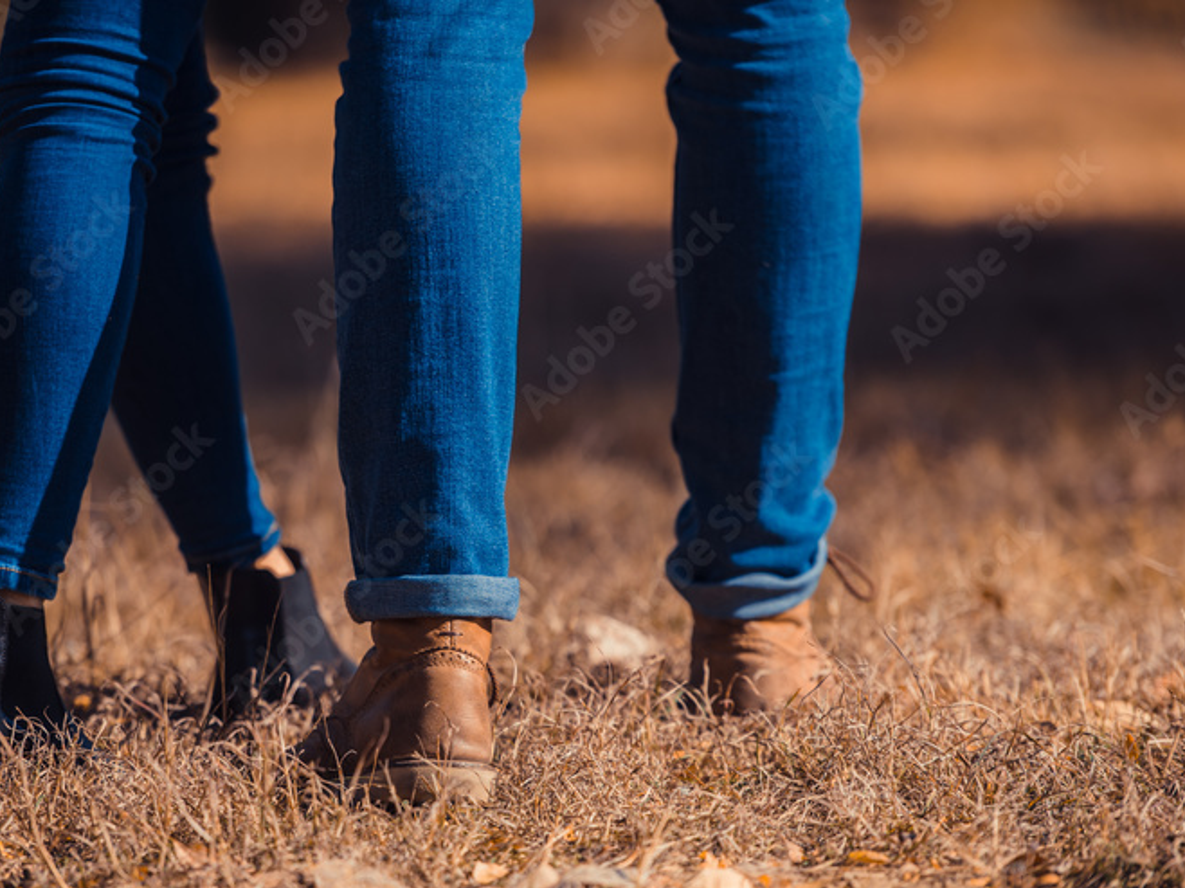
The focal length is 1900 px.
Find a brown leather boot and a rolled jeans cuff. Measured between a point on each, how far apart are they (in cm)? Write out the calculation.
Brown leather boot: pixel (415, 715), depth ≈ 163.5 cm
Rolled jeans cuff: pixel (433, 598), depth ≈ 162.7 cm
Gap in the image plane ≈ 10.2 cm
Depth gap = 163.5 - 162.7 = 0.8 cm
Total distance = √(gap in the image plane² + depth gap²) = √(10.2² + 0.8²) = 10.2 cm
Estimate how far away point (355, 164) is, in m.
1.626
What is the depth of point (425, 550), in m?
1.627
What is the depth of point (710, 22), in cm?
177.8
